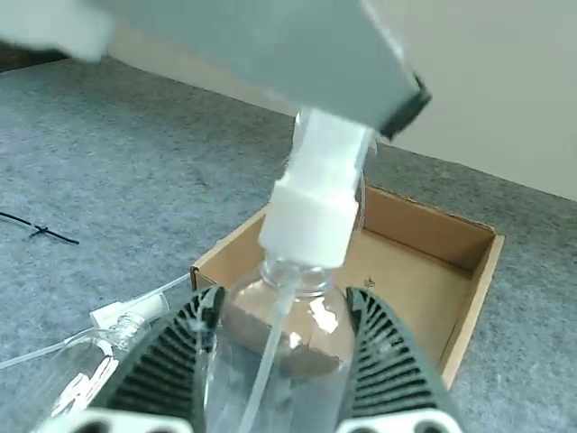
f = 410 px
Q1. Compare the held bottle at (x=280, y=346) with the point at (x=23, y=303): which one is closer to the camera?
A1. The held bottle at (x=280, y=346)

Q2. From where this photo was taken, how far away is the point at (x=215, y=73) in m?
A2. Approximately 0.564 m

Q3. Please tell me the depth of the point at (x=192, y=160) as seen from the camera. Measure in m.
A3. Approximately 0.424 m

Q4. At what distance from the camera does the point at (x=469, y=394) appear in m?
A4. Approximately 0.233 m

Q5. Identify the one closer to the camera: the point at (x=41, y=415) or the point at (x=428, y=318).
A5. The point at (x=41, y=415)

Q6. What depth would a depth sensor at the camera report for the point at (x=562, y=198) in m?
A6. Approximately 0.410 m

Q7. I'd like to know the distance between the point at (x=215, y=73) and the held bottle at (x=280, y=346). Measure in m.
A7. Approximately 0.530 m

